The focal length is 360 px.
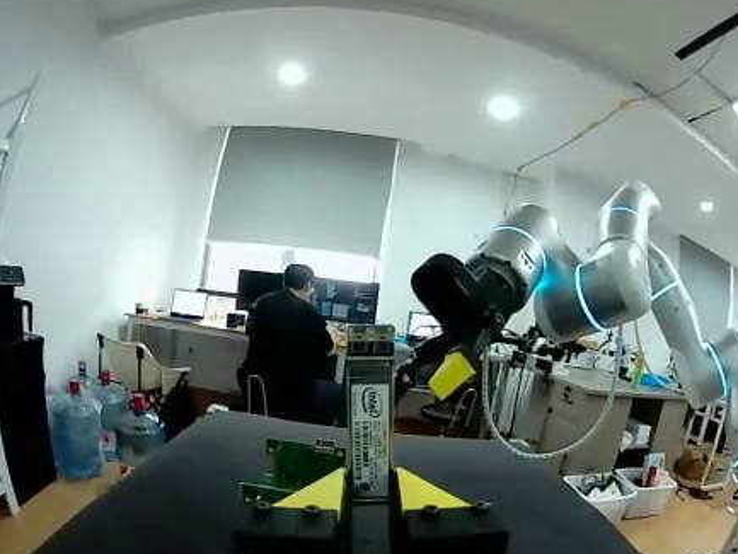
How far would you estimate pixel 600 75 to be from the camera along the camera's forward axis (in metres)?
1.536

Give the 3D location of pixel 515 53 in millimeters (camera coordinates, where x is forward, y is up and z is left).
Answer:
(1651, 1324, -816)

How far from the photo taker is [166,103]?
7.948 ft

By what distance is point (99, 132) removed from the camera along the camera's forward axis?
1.731 metres

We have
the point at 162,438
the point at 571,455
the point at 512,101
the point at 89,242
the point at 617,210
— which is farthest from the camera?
the point at 512,101

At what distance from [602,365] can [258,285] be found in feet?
9.854

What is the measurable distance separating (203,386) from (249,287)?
3.611 ft

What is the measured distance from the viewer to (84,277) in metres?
1.805

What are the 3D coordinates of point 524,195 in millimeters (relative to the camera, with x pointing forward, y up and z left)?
(3172, 830, -1470)

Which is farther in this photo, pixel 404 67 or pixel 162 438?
pixel 404 67

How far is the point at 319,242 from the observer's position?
3096 mm

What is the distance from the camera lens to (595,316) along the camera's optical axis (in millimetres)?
405

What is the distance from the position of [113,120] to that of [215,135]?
1.402m

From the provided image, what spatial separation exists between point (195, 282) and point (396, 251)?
6.138 feet

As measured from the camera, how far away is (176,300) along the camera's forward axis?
2556mm

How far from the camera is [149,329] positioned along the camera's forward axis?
265.3 cm

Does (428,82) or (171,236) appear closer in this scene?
(428,82)

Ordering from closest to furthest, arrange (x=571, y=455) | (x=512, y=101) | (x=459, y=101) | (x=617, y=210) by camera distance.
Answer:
1. (x=617, y=210)
2. (x=571, y=455)
3. (x=512, y=101)
4. (x=459, y=101)

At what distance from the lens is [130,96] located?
6.343 ft

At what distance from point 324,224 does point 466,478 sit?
2773mm

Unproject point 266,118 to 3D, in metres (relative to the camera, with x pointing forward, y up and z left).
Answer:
(2.982, 1.484, 0.917)

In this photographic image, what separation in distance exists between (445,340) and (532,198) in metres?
3.270

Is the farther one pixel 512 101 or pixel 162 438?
pixel 512 101
